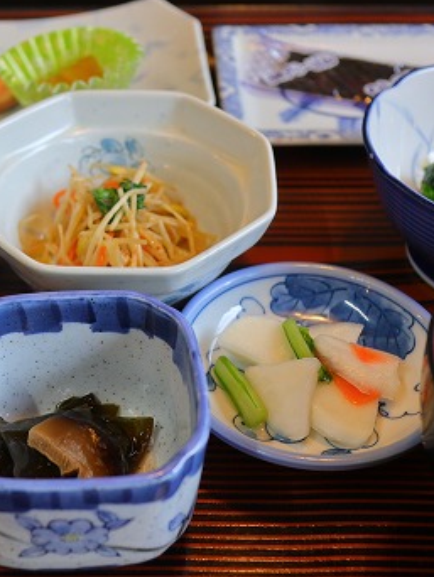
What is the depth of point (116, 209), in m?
0.396
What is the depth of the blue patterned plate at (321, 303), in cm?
35.8
